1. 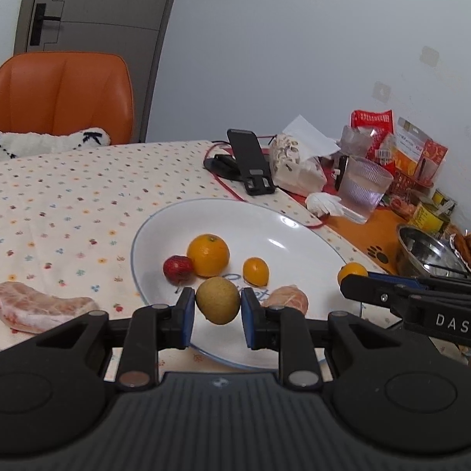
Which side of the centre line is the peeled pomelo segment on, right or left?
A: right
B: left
B
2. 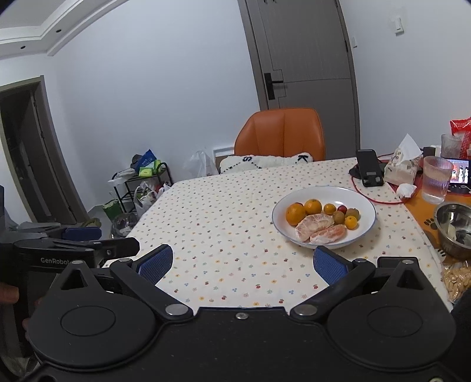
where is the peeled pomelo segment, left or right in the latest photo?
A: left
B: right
B
